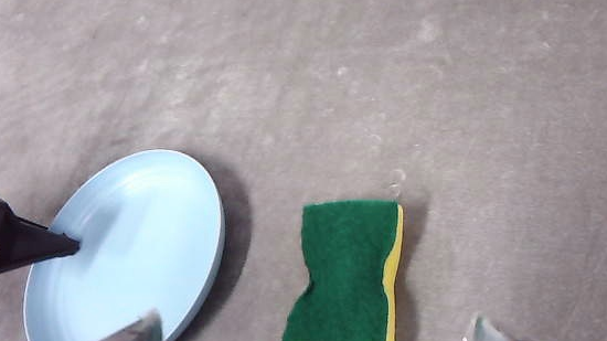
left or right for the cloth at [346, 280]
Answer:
Right.
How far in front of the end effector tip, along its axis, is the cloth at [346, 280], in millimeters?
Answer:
Approximately 157 mm.
